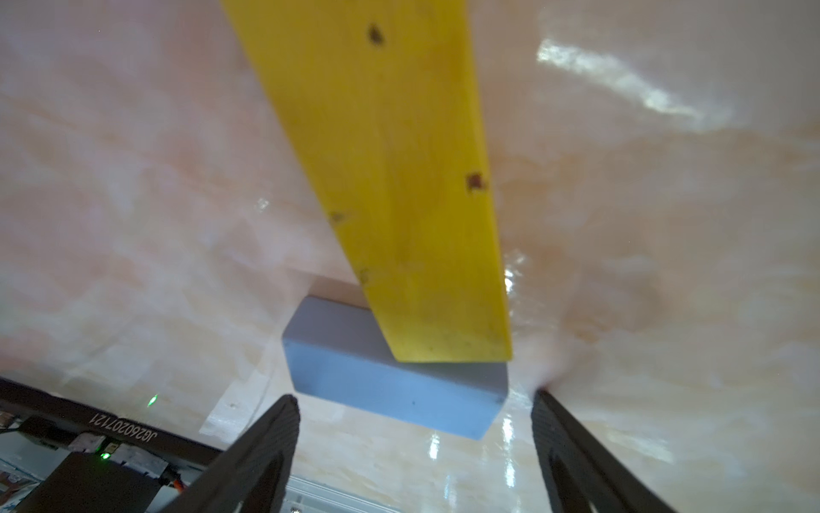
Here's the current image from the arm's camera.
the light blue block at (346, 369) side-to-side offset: left 1.9 cm
